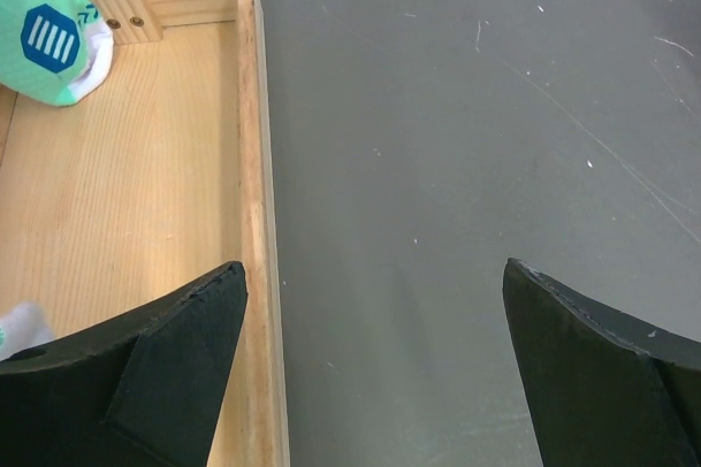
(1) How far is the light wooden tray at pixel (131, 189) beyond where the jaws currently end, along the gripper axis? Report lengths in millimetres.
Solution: That'd be 167 mm.
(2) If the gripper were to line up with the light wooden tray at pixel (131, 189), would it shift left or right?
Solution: Left, as far as I can tell.
